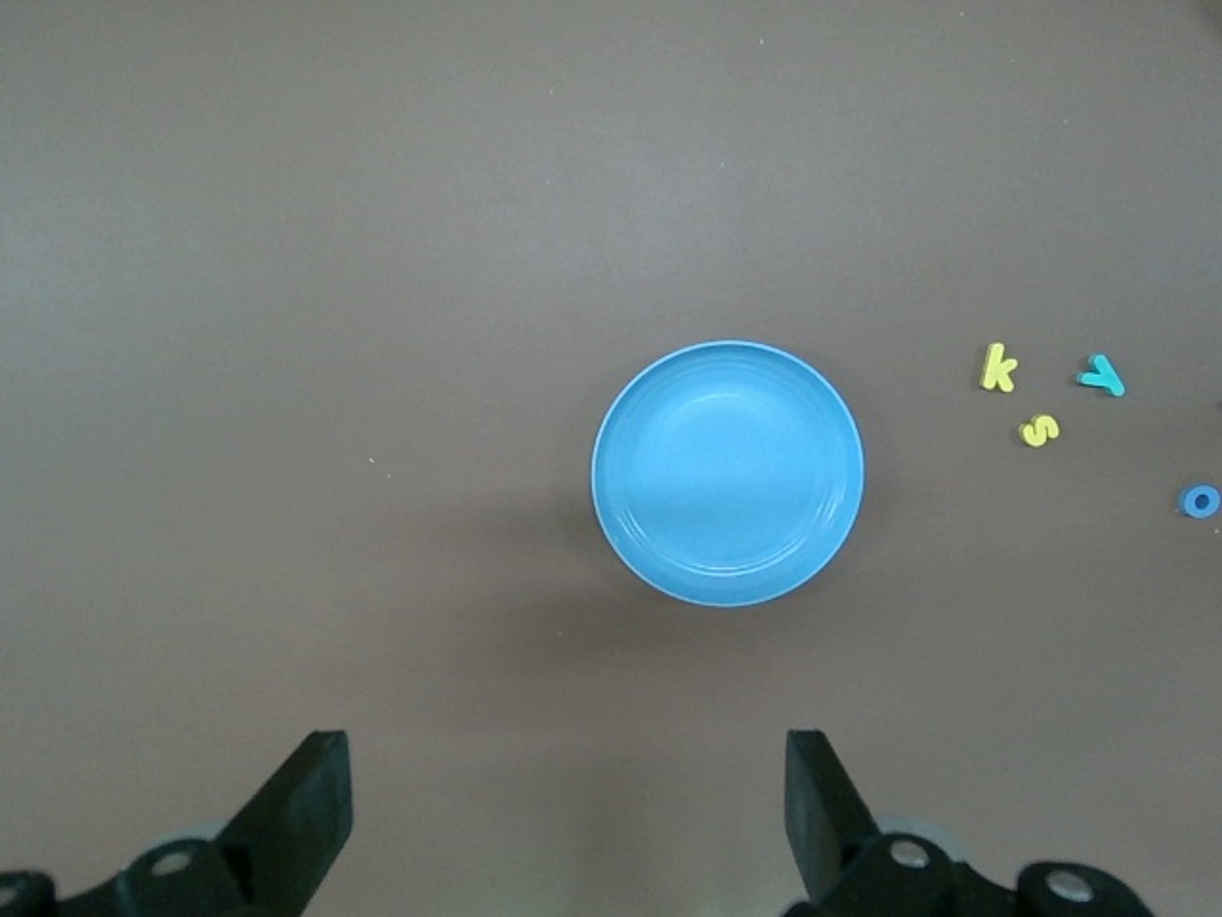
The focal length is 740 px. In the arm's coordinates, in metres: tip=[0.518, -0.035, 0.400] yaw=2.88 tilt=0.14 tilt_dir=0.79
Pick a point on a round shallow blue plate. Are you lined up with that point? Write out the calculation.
Round shallow blue plate: pixel (728, 476)
Spot straight below the gripper: (639, 439)
Gap right in the picture ≈ 0.066 m
Gap up in the picture ≈ -0.029 m
Picture right, in the arm's axes = (cos(yaw), sin(yaw)) = (cos(2.88), sin(2.88)) = (-0.966, 0.259)
Picture up, in the arm's axes = (-sin(yaw), cos(yaw)) = (-0.259, -0.966)
Move = gap right * picture right + gap up * picture up = 0.066 * (-0.966, 0.259) + (-0.029) * (-0.259, -0.966) = (-0.056, 0.045) m
Target = tip + move = (0.518, -0.035) + (-0.056, 0.045) = (0.462, 0.010) m
Distance to move = sqrt((-0.056)^2 + 0.045^2) = 0.072 m
Lined up (within 0.02 m)? 0.072 >= 0.02, so no
